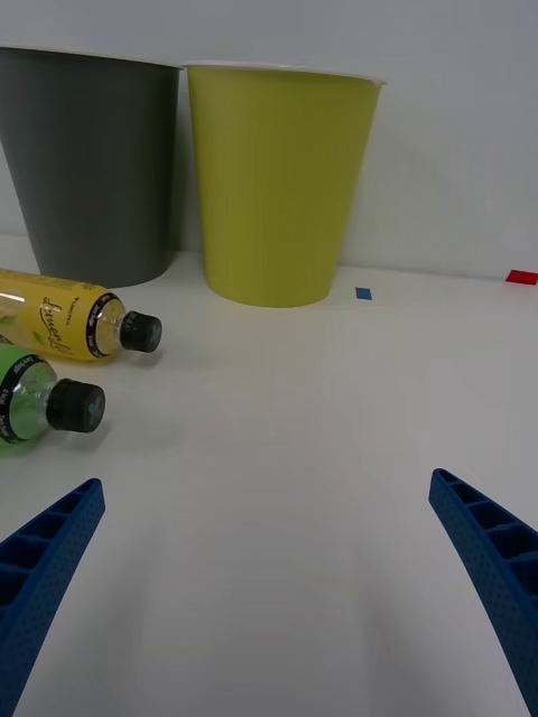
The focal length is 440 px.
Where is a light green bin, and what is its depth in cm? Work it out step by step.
Location: (280, 184)
Endpoints: (271, 307), (284, 71)
Size in pixels = √((284 - 271)² + (307 - 71)²) = 236 px
True size ≈ 22.7 cm
Distance = focal length · true size / size in pixels = 440 · 22.7 / 236 = 42.3 cm
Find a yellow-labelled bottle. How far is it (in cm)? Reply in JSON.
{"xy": [65, 314], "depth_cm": 33.7}
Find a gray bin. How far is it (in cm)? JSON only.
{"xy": [93, 168], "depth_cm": 43.2}
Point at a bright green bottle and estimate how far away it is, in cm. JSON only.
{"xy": [30, 403], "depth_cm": 25.7}
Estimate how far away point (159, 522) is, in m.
0.242
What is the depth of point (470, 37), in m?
0.492
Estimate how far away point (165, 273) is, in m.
0.571
